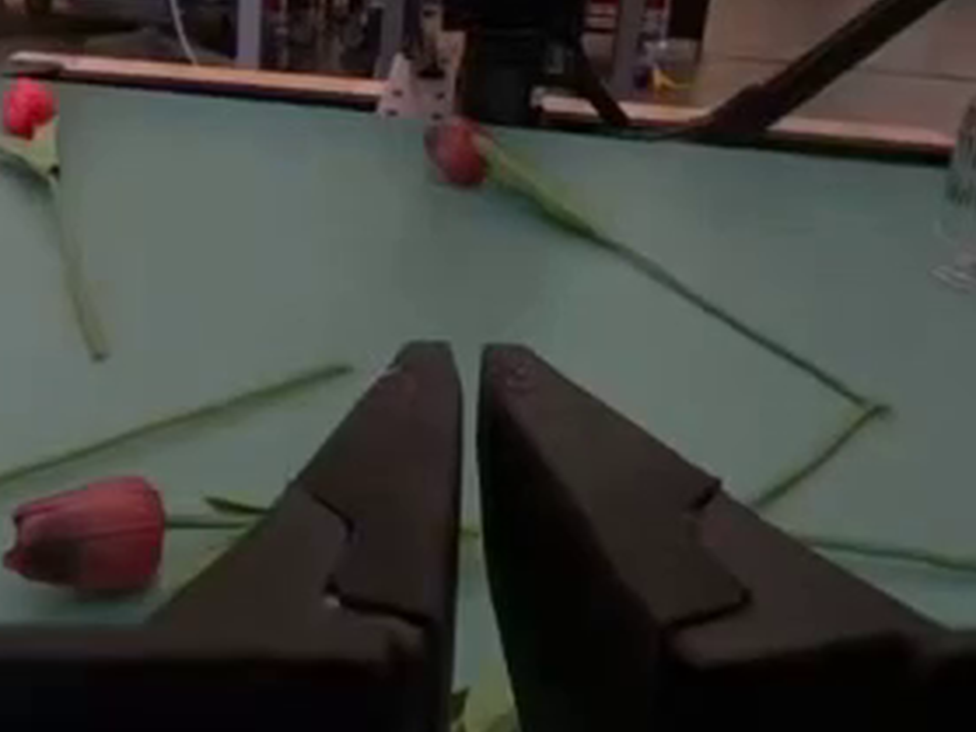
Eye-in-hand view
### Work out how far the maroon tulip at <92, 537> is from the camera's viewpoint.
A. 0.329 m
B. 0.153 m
A.

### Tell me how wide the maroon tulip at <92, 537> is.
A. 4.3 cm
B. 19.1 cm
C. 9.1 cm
A.

